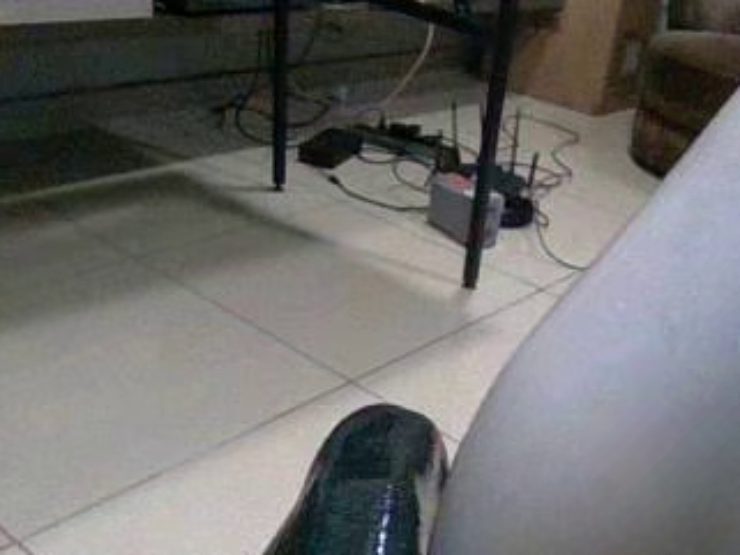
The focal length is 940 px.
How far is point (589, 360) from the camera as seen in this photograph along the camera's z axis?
0.192 feet

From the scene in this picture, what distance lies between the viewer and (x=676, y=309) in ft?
0.18

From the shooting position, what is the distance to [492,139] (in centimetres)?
145.4

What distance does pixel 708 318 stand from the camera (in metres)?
0.06

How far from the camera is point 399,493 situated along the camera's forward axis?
6.8cm

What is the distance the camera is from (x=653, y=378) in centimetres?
5.5

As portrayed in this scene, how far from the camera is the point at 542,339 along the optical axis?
64 mm

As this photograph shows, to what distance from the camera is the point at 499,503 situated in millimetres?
60
